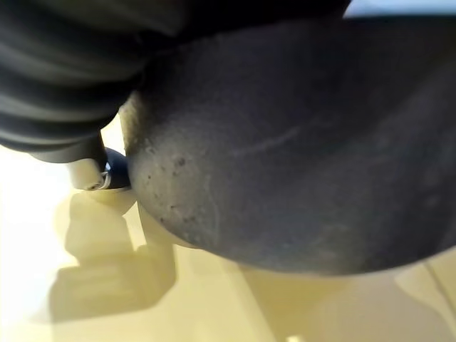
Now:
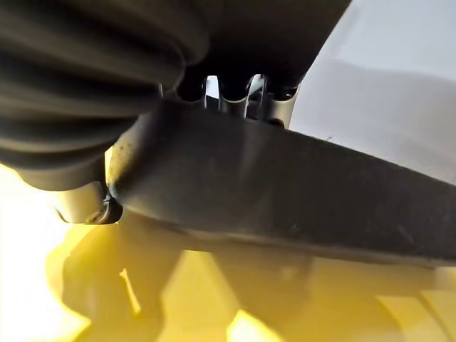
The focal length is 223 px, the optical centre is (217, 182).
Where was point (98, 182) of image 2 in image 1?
on the gripper
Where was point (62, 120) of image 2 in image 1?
on the gripper
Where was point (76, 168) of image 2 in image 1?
on the gripper
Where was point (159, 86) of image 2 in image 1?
on the gripper
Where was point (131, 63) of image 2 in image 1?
on the gripper
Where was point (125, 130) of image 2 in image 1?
on the gripper
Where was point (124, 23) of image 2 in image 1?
on the gripper
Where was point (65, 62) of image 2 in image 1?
on the gripper
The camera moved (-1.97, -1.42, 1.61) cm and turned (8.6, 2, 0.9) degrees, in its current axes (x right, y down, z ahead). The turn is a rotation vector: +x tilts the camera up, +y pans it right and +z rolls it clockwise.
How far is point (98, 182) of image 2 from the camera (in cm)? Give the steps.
In image 1: it moves with the camera, so can't triangulate
Depth ~ 9.6 cm
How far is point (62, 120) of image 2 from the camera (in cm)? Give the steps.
In image 1: it moves with the camera, so can't triangulate
Depth ~ 5.5 cm
